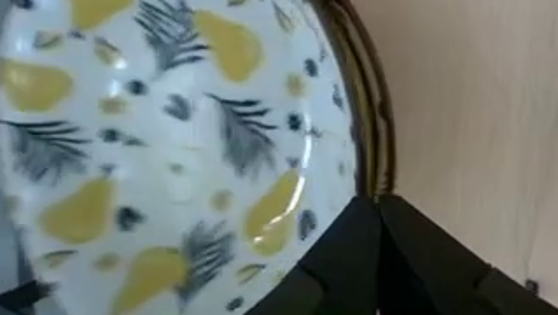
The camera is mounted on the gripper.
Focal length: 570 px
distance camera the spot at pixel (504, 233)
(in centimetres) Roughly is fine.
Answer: 16 cm
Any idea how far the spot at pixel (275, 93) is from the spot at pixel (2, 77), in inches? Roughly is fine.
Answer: 3 in
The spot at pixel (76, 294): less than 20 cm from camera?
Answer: Yes
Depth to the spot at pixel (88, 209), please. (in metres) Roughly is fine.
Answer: 0.17 m
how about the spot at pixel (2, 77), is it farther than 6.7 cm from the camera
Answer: Yes
